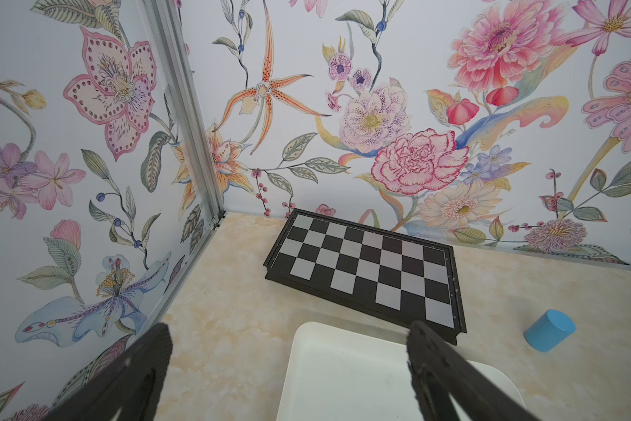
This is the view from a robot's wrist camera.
closer to the fingertips — the white tray at (347, 381) or the small blue cylinder at (556, 325)?
The white tray

Which sideways direction should the gripper take to stay clear of the black-and-grey chequered board at (385, 273)?
Left

With respect to the picture, does the black-and-grey chequered board at (385, 273) head down or up to reach the white tray at (347, 381)?
Down

